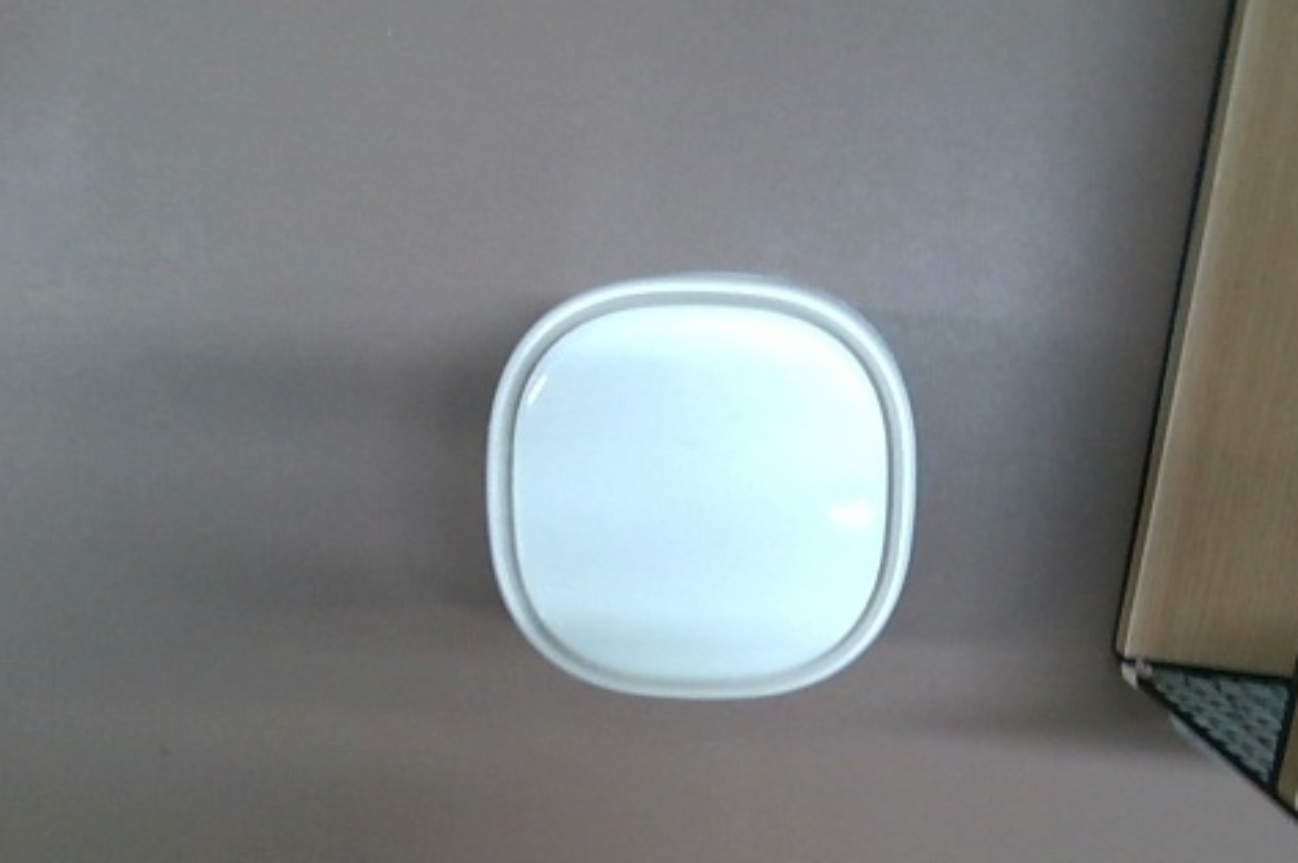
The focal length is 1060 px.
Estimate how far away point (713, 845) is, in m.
0.489
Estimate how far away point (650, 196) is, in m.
0.437
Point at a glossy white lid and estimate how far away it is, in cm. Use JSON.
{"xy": [702, 479], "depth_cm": 32.5}
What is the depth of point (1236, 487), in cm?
44.1
